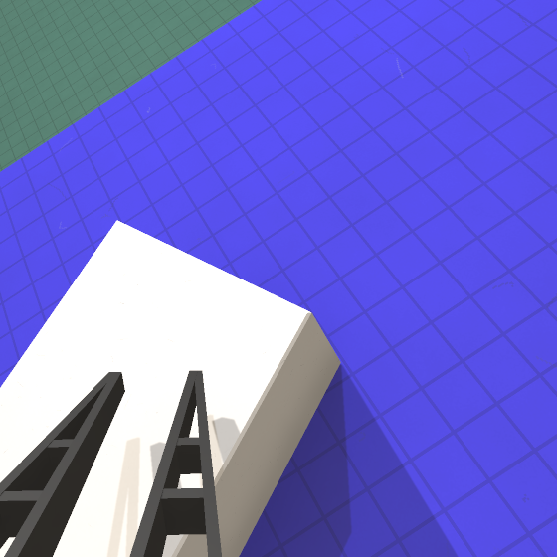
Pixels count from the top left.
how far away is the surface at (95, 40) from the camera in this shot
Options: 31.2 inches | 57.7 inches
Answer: 57.7 inches
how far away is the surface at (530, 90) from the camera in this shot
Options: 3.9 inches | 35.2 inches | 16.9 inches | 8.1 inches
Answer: 8.1 inches
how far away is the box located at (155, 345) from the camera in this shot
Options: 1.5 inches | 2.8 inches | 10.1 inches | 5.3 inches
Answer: 5.3 inches
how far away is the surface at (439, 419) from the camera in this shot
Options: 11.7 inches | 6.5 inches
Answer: 6.5 inches
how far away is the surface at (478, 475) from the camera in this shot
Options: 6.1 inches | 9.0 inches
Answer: 6.1 inches
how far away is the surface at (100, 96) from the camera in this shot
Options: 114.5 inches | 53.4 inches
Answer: 53.4 inches
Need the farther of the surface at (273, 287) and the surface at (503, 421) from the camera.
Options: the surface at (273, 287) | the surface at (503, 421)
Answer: the surface at (273, 287)
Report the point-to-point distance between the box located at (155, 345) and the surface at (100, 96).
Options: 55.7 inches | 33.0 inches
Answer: 55.7 inches
